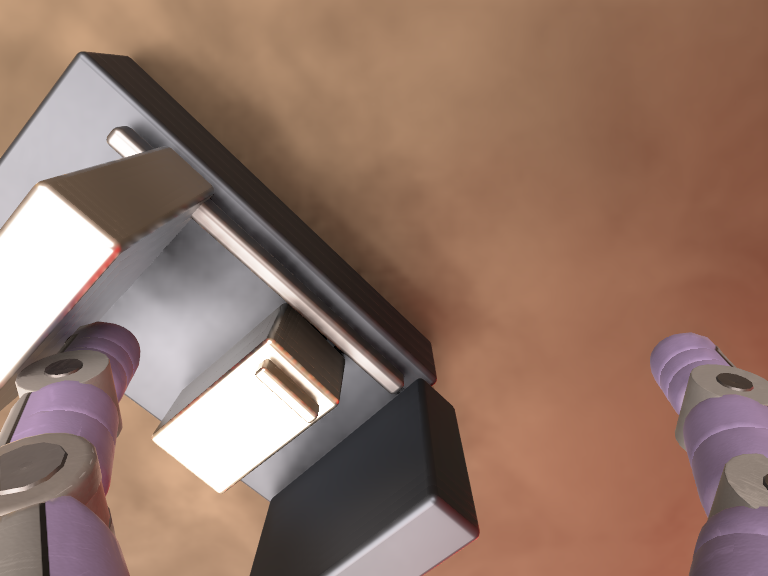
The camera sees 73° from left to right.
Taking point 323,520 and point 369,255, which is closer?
point 323,520

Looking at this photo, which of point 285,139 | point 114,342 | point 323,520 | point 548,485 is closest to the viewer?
point 114,342

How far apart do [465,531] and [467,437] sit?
91 mm

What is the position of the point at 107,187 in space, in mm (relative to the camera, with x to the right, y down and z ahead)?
(-56, -20, 104)

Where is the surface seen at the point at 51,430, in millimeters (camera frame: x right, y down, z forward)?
(-57, 25, 89)

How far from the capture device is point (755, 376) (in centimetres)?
11.1

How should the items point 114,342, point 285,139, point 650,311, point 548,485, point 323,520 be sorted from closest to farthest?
point 114,342
point 323,520
point 285,139
point 650,311
point 548,485

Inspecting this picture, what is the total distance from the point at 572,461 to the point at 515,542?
0.049 m

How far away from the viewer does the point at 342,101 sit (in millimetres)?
165

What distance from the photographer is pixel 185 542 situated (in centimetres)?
23.5

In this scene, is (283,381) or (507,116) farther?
(507,116)

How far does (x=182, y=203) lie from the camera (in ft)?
0.408

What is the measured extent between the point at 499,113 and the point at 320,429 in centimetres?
12.0

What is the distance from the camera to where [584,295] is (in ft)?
0.620

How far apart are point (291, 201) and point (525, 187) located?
7.9 cm

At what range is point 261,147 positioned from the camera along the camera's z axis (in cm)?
17.0

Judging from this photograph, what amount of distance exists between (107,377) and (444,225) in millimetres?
113

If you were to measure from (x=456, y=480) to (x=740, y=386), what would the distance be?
0.223 ft

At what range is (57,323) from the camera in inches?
3.95

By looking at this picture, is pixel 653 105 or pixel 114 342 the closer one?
pixel 114 342

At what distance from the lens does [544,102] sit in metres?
0.165

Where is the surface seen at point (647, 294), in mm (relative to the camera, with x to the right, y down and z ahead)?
(96, 2, 189)

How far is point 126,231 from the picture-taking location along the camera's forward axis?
99 millimetres
